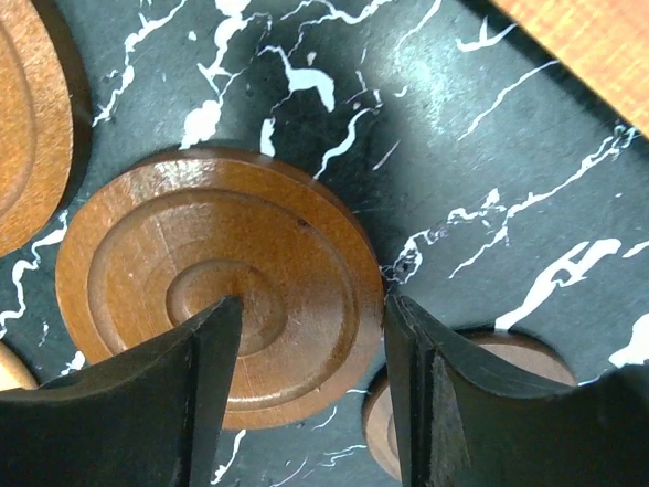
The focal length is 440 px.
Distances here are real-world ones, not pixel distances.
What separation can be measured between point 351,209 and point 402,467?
3.04 inches

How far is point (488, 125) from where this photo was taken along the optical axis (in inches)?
5.05

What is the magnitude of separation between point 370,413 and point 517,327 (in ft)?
0.22

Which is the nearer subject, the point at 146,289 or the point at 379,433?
the point at 146,289

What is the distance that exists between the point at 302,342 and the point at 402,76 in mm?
93

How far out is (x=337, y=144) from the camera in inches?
5.17

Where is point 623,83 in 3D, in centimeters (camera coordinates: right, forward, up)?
(7.0, 10.0, 3.8)

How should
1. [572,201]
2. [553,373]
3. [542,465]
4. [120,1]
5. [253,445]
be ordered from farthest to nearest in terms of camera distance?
[253,445] > [553,373] > [572,201] > [120,1] > [542,465]

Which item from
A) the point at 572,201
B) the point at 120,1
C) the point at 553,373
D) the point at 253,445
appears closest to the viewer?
the point at 120,1

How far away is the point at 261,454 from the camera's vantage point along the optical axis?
193mm

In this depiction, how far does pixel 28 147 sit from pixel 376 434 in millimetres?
159

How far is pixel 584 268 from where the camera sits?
14.9 centimetres

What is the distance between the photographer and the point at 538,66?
12.1 cm

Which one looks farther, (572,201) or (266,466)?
(266,466)

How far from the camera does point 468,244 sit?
0.15 metres

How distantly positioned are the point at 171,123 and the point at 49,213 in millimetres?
45

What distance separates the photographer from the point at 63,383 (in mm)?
72

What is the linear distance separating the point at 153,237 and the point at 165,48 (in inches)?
2.16

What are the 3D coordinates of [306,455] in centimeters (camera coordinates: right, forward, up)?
(-0.8, 19.4, -9.6)

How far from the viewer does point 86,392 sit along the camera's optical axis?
63 mm

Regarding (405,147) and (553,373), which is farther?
(553,373)

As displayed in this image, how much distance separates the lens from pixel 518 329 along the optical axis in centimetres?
16.1

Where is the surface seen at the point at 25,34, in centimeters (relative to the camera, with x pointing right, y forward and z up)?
(-7.4, 11.0, 5.2)
